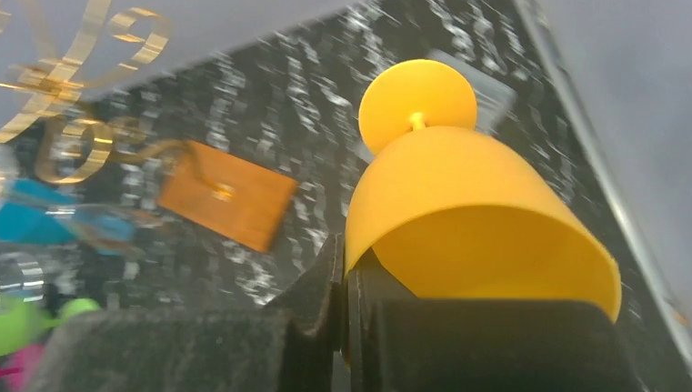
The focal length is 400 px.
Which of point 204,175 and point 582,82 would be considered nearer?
point 582,82

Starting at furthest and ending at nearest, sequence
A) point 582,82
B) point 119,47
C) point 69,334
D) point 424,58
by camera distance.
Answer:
point 119,47 > point 424,58 > point 582,82 > point 69,334

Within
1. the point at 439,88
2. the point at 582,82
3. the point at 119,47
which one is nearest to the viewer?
the point at 439,88

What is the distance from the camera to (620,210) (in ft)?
1.66

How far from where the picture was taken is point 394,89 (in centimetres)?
23.6

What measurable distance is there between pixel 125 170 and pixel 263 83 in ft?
0.96

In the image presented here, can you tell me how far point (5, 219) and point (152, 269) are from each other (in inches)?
7.91

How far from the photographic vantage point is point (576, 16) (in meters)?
0.52

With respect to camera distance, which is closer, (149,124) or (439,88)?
(439,88)

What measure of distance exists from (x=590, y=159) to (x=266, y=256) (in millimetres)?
483

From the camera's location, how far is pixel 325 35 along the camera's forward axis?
692 mm

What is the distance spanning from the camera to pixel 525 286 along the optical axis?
14.2 centimetres

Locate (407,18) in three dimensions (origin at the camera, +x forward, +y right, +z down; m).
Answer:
(0.663, 0.105, -0.302)

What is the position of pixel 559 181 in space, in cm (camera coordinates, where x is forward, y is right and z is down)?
(53.5, 29.4, -2.0)

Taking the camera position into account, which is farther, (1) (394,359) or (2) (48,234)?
(2) (48,234)

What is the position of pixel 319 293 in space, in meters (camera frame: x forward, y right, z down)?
(0.088, -0.006, 0.022)

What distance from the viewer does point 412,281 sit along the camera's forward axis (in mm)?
158

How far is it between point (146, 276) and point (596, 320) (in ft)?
2.31

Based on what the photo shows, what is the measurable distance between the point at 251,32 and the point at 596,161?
59.9 centimetres

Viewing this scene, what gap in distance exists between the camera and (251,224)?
59.9 centimetres

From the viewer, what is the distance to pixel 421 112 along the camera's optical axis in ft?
0.78

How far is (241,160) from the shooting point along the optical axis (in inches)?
24.94

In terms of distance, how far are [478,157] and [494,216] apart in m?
0.04
